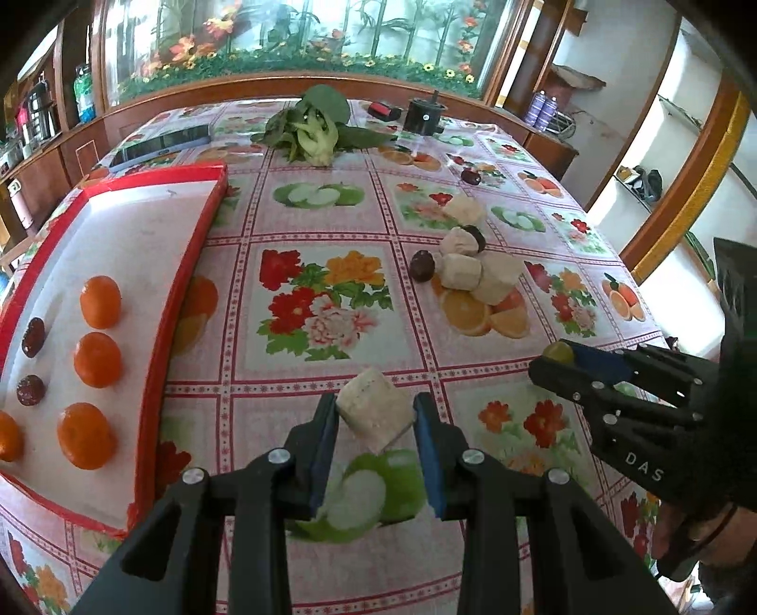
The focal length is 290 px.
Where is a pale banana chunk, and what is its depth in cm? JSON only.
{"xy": [374, 408], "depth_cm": 10.3}
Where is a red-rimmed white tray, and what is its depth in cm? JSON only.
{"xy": [137, 229], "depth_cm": 18.8}
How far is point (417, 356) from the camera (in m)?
0.177
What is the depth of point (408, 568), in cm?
10.6
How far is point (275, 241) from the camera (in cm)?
20.7
